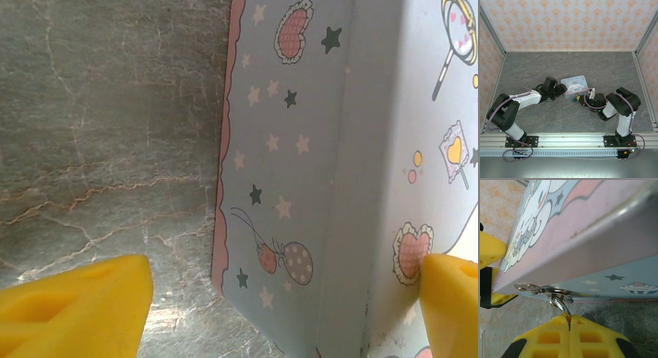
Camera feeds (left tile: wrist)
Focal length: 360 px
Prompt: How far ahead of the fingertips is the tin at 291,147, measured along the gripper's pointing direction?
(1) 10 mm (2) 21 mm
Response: (2) 21 mm

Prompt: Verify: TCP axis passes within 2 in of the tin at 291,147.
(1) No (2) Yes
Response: (2) Yes

